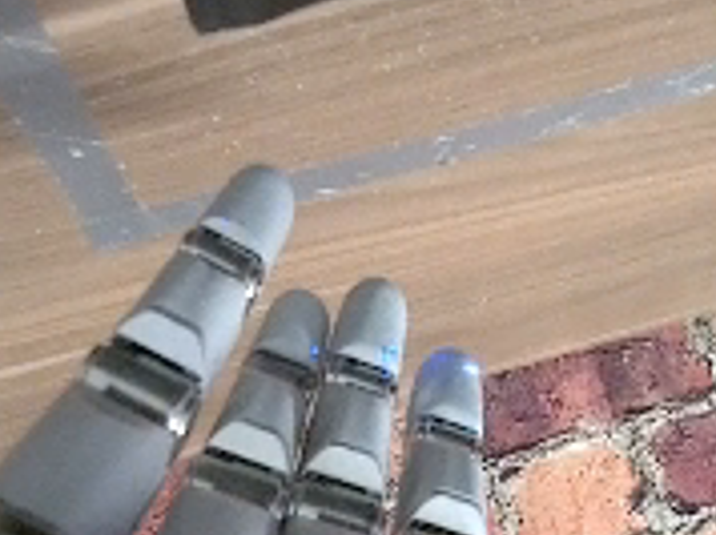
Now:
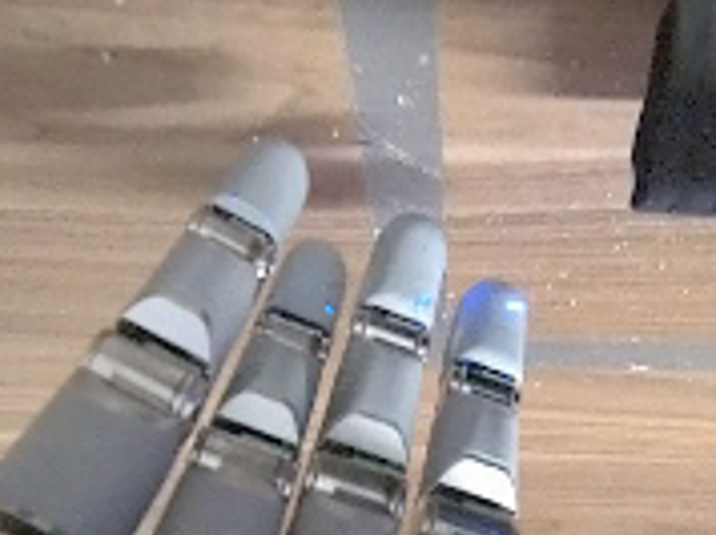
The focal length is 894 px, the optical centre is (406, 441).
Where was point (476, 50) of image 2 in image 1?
out of view
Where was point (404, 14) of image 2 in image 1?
out of view
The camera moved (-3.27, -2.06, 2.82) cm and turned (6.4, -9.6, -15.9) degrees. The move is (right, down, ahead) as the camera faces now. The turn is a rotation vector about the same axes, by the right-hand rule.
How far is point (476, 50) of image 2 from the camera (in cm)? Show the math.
Match in image 1: out of view, so can't triangulate
Depth ≈ 17.5 cm
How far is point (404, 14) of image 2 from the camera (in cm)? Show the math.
Match in image 1: out of view, so can't triangulate
Depth ≈ 16.9 cm
